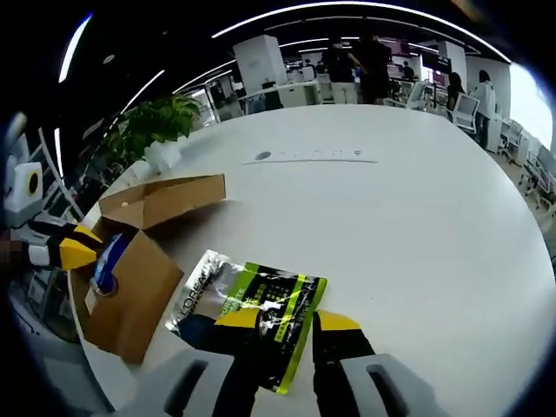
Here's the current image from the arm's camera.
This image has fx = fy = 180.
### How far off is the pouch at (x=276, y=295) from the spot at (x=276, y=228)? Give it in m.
0.096 metres.

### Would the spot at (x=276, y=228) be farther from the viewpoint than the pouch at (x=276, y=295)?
Yes.

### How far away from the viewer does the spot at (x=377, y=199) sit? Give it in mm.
238 millimetres.

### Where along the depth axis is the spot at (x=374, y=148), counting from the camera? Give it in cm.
34.6 centimetres.

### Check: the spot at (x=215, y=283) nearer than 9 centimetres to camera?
No.

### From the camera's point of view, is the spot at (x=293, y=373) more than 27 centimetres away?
No.

